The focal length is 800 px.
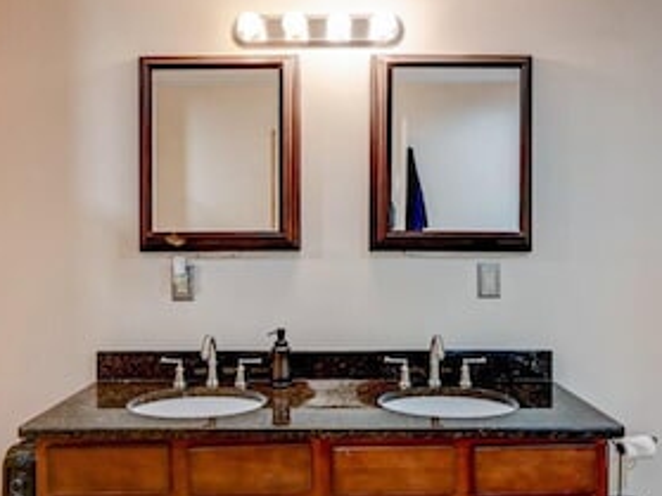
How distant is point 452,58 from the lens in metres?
2.76

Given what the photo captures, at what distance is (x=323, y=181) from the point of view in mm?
2803

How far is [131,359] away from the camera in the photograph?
9.09ft

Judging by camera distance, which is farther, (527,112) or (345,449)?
(527,112)

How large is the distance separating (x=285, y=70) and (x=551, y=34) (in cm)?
94

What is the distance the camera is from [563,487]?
2.15 metres

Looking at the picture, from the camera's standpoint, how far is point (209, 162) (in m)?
2.77

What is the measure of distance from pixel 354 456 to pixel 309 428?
14 cm

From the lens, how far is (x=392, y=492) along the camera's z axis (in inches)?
84.9

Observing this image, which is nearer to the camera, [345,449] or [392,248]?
[345,449]

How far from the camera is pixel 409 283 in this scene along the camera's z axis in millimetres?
2805

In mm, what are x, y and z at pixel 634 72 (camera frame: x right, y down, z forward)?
(1064, -615, 2796)

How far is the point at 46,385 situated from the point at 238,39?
140cm

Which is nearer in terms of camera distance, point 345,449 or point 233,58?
point 345,449

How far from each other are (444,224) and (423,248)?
0.36ft

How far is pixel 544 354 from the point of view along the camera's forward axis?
276cm

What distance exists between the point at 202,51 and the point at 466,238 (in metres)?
1.13

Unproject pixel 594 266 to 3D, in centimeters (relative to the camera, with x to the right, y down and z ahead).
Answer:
(93, 7, 280)

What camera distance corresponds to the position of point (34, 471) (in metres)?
2.45

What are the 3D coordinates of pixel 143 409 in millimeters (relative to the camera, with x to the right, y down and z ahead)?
(-575, 496, 2445)

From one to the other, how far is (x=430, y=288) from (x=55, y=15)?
164 centimetres
